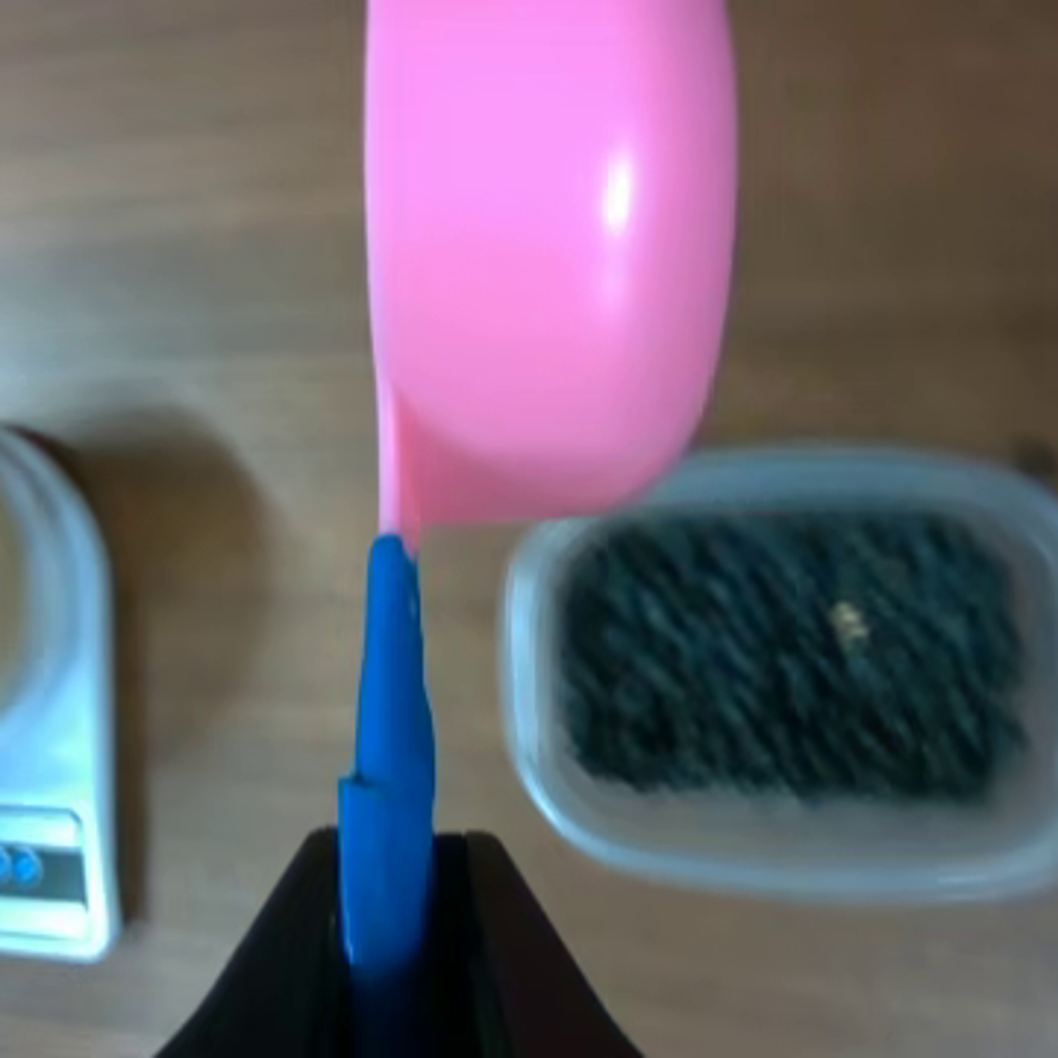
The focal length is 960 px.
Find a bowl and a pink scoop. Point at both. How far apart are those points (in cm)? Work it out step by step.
Bowl: at (677, 839), depth ~ 27.8 cm
Pink scoop: at (548, 101), depth ~ 10.4 cm
Offset in the image plane ~ 15.2 cm
Depth offset = 27.8 - 10.4 = 17.4 cm
Total distance = sqrt(offset in the image plane**2 + depth offset**2) = sqrt(15.2**2 + 17.4**2) = 23.1 cm
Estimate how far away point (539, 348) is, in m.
0.107
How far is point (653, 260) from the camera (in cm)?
10.4
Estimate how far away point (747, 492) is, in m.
0.273
